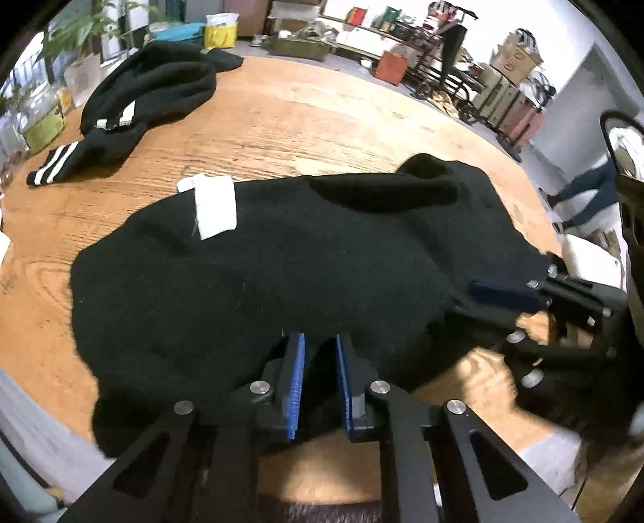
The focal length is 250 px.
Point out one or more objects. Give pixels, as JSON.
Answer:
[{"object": "big black fleece garment", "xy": [281, 274]}, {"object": "round wooden table", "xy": [305, 120]}, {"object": "yellow bag", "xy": [219, 34]}, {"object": "white rectangular label", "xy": [213, 207]}]

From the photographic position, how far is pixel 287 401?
0.073m

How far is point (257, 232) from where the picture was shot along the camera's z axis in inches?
6.35

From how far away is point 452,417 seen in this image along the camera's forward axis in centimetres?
6.1

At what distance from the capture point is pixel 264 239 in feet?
0.525

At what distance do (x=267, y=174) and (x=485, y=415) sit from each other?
1.214ft

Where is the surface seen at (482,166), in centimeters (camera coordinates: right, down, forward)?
(36.6, -25.1, 42.7)

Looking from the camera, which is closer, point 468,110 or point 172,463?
point 172,463

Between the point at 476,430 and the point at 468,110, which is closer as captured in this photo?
the point at 476,430

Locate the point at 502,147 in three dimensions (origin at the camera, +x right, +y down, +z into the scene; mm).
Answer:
(1947, -1392, 1813)

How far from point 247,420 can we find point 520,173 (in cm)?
86.8

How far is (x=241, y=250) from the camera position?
15.3 centimetres

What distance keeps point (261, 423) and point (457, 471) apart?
58 millimetres

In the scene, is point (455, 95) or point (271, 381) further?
point (455, 95)

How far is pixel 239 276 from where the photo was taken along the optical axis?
0.146 m

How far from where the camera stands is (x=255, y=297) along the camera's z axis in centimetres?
14.4

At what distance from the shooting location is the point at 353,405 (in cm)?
7.2

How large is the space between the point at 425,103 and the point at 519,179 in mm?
1639
